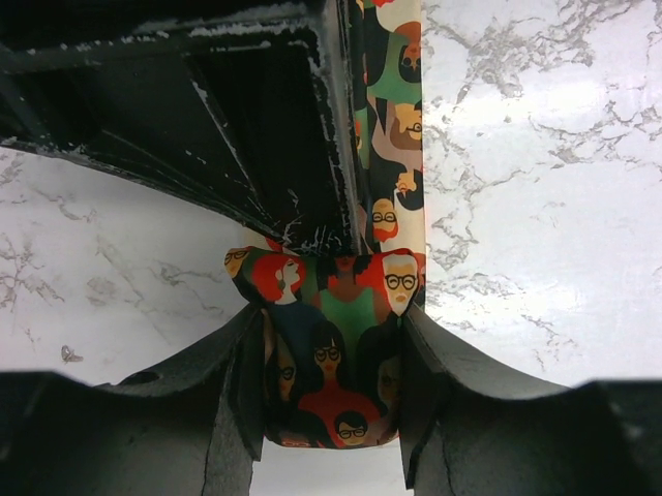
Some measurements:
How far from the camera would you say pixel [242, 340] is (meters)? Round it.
0.10 meters
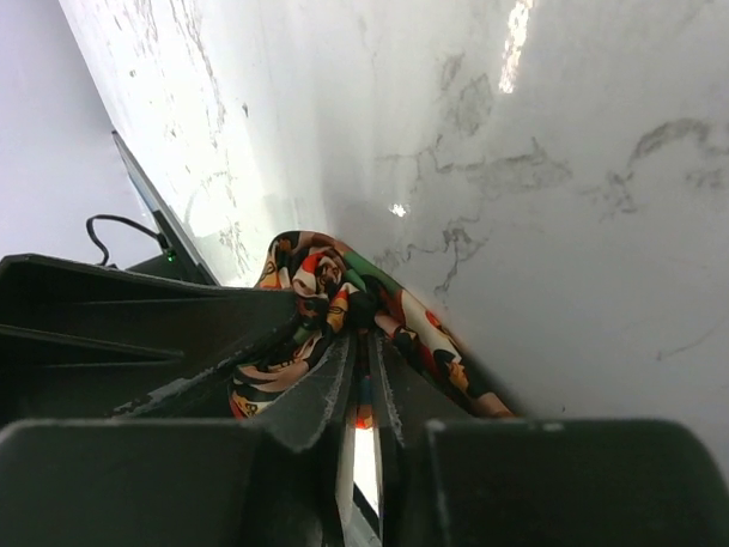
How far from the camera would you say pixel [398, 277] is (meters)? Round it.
0.13 meters
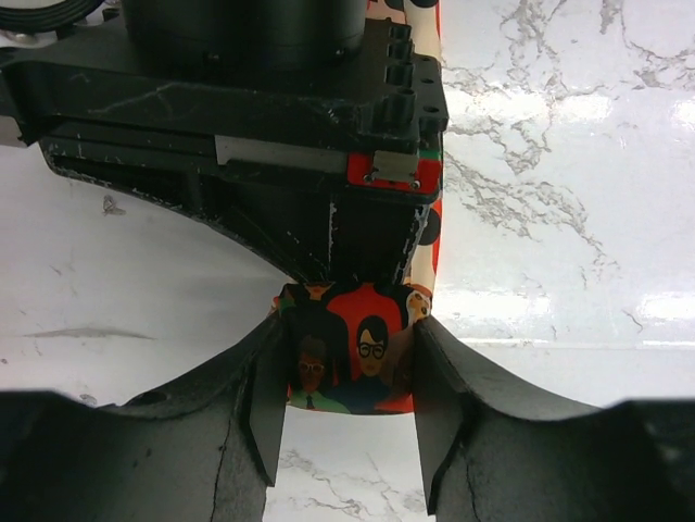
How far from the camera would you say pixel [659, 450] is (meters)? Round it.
0.03 meters
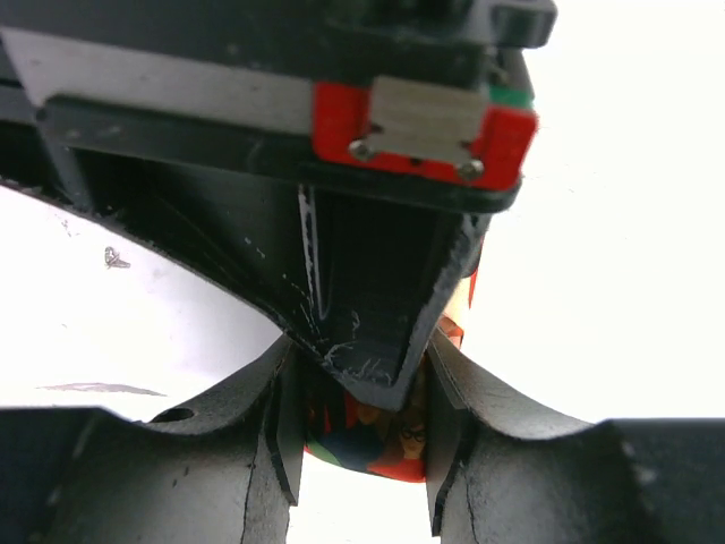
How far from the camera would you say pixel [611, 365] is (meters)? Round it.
0.16 meters
